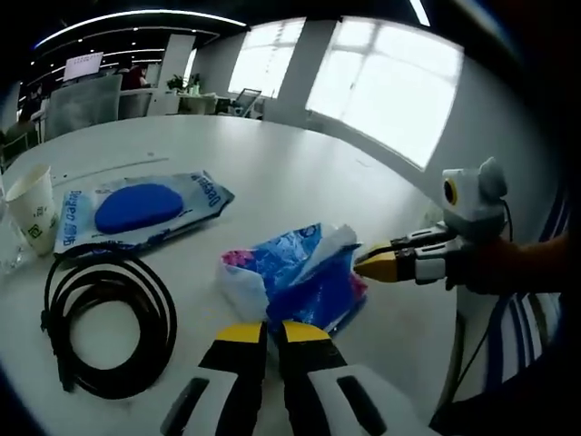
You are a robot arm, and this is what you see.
Input: Find the distance between the surface at (320, 101) and the camera. Use cm. Just the number.
Output: 217
Input: Report the depth value at the surface at (168, 330). Use cm. Just the number.
Output: 11
Input: How much extra depth does the surface at (300, 77) have over the surface at (273, 321)? Use cm. Just the number.
Output: 204
Input: which is nearer, the surface at (318, 331) or the surface at (233, 91)
Output: surface at (318, 331)
Input: Roughly how far is the surface at (273, 321) from the surface at (300, 77) in the actual scene? Use cm. Just the number.
Output: 307
Input: Not the pixel distance, the real one: how far is the surface at (178, 272) from the surface at (233, 91)? Use cm. Just the number.
Output: 442
Input: i need the depth for the surface at (178, 272)
Use cm. Just the number.
Output: 15
